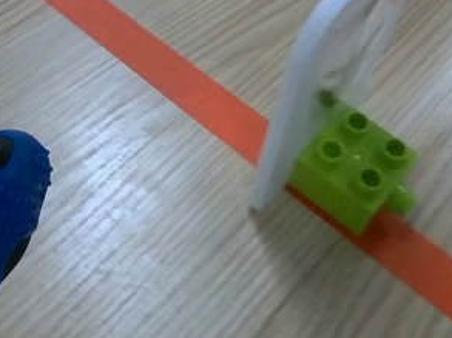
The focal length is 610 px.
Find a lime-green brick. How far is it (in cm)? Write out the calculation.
Position in the image: (354, 165)
Endpoints: (312, 141), (409, 210)
Apparent size = sqrt((409 - 312)^2 + (210 - 141)^2) = 119 px
Physical size ≈ 4.1 cm
Distance = focal length * physical size / apparent size = 610 * 4.1 / 119 = 21.0 cm
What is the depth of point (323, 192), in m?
0.209
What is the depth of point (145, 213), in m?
0.213
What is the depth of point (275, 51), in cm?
26.2
